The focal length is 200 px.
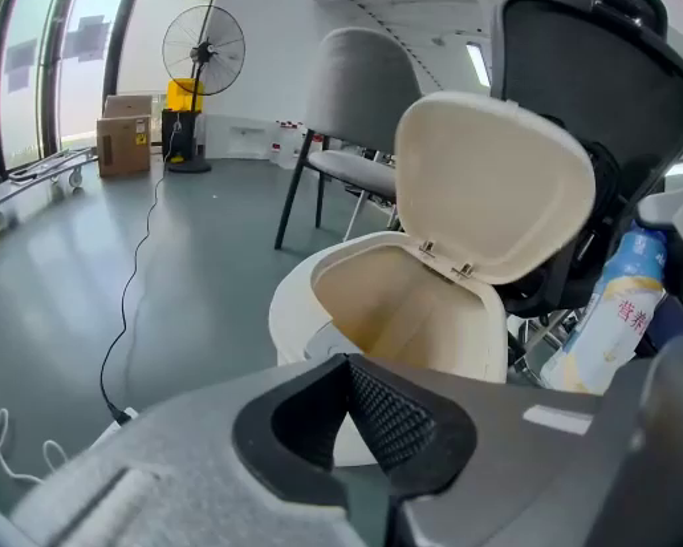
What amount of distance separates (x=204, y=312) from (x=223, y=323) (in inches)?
2.83

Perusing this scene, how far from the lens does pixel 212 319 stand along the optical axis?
53.1 cm

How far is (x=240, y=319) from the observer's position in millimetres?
563

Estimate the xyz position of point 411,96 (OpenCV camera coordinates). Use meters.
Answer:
(0.164, -0.412, 0.351)

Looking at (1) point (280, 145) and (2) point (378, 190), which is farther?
(1) point (280, 145)

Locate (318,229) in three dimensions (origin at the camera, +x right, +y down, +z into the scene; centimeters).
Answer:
(-13.4, -26.1, 115.3)

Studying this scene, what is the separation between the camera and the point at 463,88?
10.136 ft

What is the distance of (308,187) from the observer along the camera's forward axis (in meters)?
1.790

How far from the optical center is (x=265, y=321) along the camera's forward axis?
584mm

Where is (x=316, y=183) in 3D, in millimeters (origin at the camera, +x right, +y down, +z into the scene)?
(-271, -947, 1987)

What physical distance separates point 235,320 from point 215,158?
2.366 m

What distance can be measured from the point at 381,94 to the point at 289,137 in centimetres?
217.5

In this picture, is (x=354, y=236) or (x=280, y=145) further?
(x=280, y=145)

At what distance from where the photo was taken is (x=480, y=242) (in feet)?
0.858

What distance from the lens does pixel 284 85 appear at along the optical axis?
1.942 m

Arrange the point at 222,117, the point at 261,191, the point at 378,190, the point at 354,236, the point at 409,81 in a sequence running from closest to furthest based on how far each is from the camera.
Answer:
the point at 409,81 → the point at 378,190 → the point at 354,236 → the point at 261,191 → the point at 222,117

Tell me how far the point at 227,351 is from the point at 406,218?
0.531 metres

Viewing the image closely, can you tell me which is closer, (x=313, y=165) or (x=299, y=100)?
(x=313, y=165)

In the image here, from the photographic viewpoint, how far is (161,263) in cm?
61.5

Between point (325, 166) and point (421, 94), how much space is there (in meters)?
0.366

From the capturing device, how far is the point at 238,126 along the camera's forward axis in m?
1.903

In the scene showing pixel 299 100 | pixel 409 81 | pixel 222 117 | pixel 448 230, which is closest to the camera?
pixel 448 230

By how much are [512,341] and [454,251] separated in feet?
2.097
